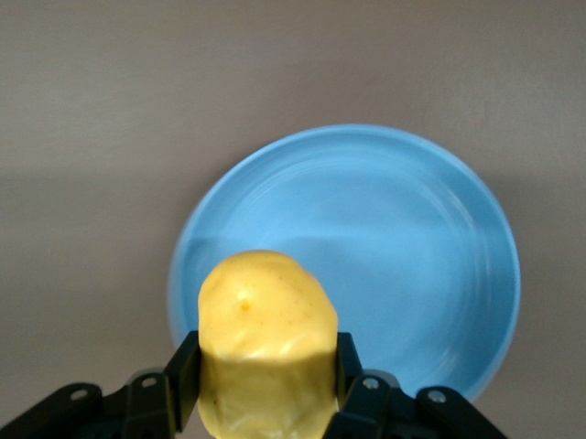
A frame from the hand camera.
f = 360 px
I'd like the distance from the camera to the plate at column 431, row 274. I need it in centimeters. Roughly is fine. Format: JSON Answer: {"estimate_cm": 22}
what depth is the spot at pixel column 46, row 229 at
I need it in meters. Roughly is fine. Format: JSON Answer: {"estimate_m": 0.22}
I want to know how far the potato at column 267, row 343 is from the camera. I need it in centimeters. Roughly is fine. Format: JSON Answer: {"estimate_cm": 13}
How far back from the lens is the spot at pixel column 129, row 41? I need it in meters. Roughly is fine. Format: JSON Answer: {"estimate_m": 0.20}
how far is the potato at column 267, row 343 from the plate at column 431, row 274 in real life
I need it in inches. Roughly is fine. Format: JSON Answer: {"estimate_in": 5}
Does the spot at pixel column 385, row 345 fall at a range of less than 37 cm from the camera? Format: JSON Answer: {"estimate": true}
